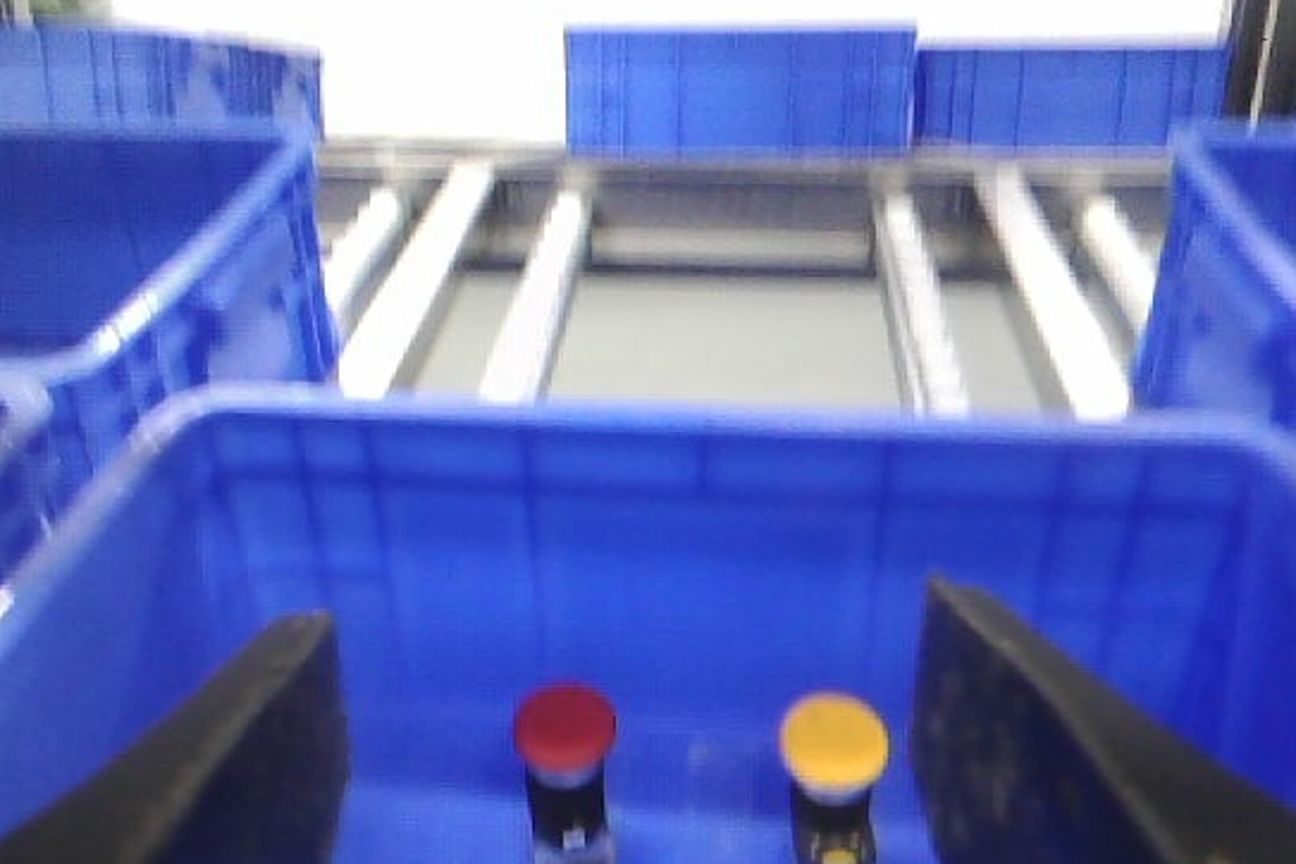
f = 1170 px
**Question:** If the red-capped button at (566, 724) stays put and the yellow button at (831, 731) is nudged sideways toward it, is the yellow button at (831, 731) nudged left or right?
**Answer:** left

**Question:** After the wrist spins the camera half a turn around its viewing axis, where would the red-capped button at (566, 724) be relative to the yellow button at (831, 731): right or left?
**Answer:** right

